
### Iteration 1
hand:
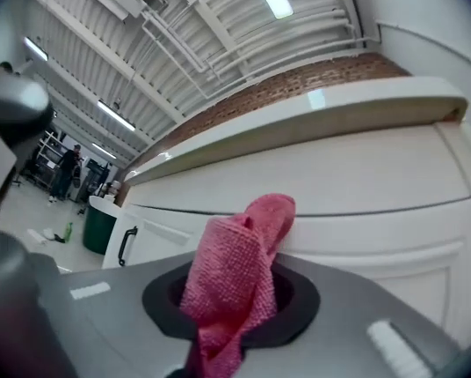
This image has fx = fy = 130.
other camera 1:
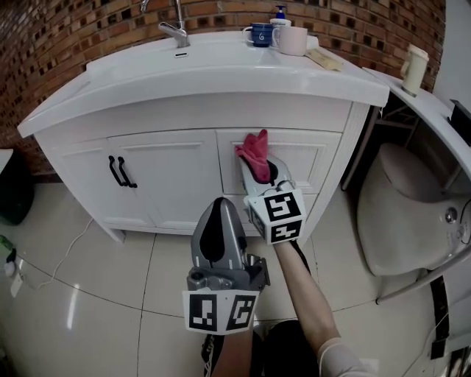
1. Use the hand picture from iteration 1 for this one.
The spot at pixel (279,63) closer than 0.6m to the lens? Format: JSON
{"answer": false}
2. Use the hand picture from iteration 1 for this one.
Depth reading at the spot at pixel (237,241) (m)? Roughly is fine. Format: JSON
{"answer_m": 0.07}

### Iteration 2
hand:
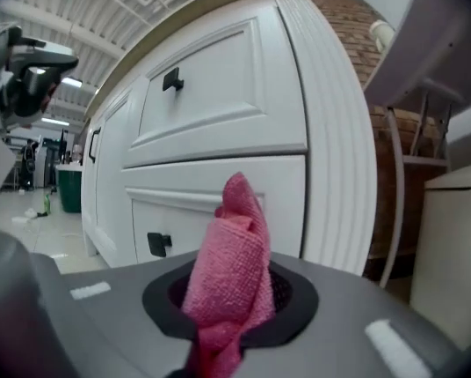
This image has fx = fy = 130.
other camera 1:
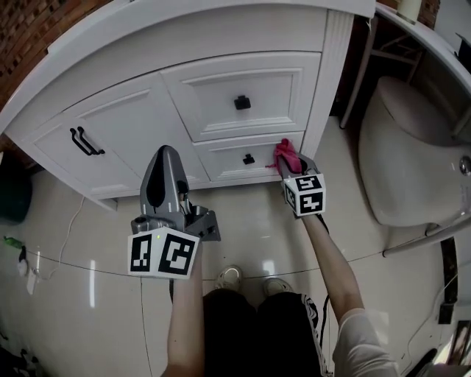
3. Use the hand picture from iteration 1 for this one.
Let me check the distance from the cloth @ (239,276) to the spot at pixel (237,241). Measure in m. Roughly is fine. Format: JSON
{"answer_m": 0.02}
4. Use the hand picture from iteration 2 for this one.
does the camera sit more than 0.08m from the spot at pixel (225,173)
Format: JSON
{"answer": true}
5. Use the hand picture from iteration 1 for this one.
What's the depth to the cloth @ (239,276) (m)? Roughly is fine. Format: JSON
{"answer_m": 0.06}
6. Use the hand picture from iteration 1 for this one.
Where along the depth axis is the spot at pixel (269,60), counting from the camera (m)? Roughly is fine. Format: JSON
{"answer_m": 1.36}
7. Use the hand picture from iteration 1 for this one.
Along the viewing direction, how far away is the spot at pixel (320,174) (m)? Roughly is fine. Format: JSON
{"answer_m": 0.12}
